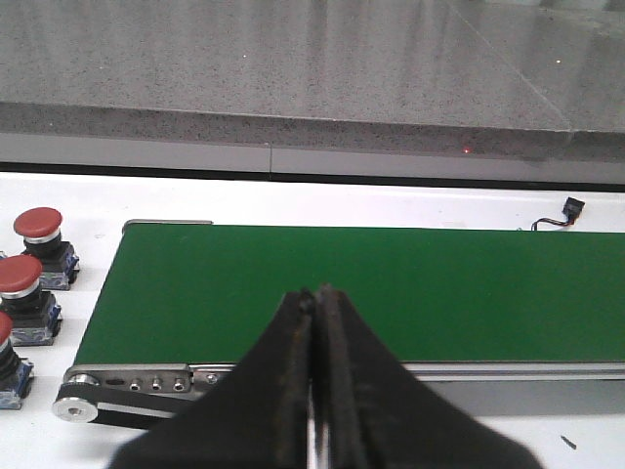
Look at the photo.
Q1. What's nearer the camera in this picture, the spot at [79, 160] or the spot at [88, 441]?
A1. the spot at [88, 441]

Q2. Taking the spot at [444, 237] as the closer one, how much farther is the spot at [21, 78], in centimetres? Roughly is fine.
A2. Close to 14 centimetres.

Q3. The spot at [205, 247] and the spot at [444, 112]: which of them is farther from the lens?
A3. the spot at [444, 112]

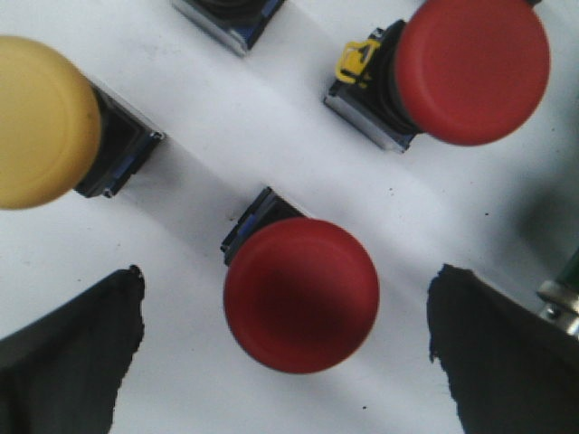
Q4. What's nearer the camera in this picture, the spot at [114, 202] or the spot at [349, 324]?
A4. the spot at [349, 324]

